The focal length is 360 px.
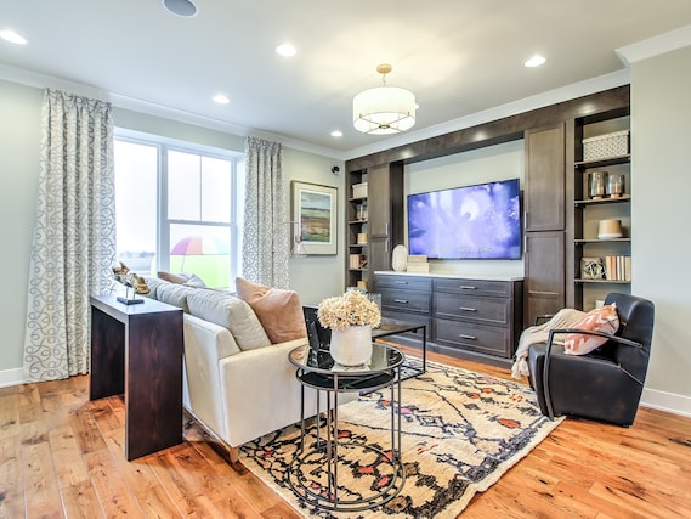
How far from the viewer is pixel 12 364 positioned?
341cm

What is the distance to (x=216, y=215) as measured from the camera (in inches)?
191

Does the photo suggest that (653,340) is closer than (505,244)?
Yes

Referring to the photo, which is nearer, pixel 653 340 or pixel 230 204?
pixel 653 340

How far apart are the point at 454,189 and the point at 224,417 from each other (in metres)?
3.74

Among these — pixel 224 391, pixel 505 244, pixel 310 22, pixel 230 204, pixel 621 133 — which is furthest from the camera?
pixel 230 204

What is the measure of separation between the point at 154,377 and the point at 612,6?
371 centimetres

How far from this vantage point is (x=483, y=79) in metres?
3.32

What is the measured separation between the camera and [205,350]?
7.02 ft

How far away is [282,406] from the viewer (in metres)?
2.20

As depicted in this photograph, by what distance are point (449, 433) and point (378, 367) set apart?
3.02ft

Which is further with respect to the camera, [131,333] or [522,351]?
[522,351]

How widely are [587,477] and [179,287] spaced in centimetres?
288

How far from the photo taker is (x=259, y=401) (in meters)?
2.10

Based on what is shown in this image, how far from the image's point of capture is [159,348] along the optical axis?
219 cm

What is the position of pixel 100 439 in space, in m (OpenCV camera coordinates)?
(-1.54, 1.14, 2.36)

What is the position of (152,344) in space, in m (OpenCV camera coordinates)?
(-1.13, 0.50, 2.17)

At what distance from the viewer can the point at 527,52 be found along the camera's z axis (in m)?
2.86

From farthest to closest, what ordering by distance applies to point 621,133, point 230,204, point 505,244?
point 230,204 → point 505,244 → point 621,133

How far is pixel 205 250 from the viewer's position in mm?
4739

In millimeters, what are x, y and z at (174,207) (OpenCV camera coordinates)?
(-2061, -630, 4473)

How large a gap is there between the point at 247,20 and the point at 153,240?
2764 mm

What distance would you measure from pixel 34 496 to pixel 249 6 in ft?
9.82
